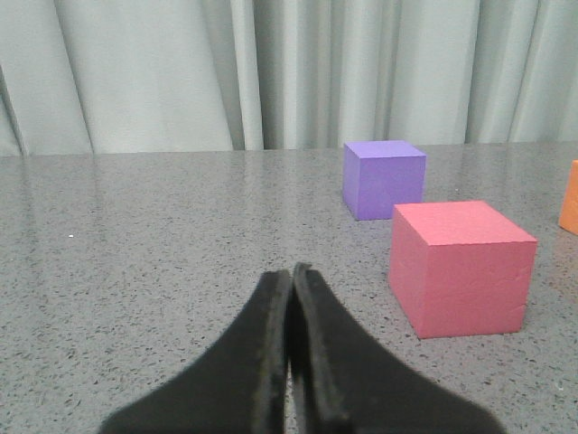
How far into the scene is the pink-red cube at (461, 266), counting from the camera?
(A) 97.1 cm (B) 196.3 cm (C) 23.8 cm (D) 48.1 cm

C

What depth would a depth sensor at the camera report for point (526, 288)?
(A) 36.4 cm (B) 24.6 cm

B

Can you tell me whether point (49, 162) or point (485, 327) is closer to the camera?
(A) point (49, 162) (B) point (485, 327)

B

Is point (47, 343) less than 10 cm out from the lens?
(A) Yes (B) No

B

